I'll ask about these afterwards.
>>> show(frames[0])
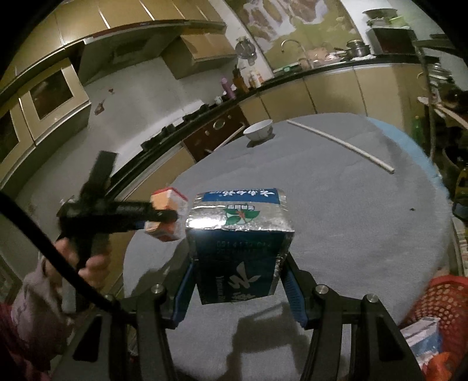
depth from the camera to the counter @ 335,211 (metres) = 0.237
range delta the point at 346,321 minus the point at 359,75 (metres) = -0.746
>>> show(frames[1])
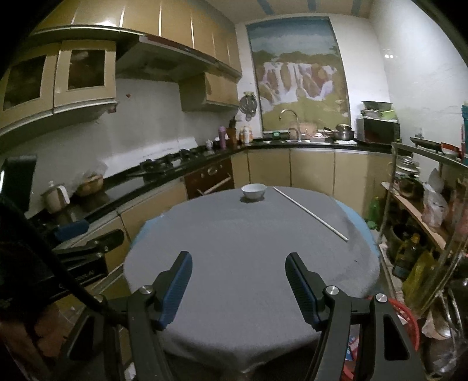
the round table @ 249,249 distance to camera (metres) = 0.517
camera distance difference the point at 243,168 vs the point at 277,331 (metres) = 1.503
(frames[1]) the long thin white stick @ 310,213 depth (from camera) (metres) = 0.659
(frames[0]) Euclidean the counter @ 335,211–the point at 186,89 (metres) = 1.788
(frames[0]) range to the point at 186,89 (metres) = 1.457
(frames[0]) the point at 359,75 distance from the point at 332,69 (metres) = 0.211
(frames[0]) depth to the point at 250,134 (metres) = 0.601
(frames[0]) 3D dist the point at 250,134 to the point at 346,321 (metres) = 0.621
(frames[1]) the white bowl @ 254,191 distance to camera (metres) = 0.807
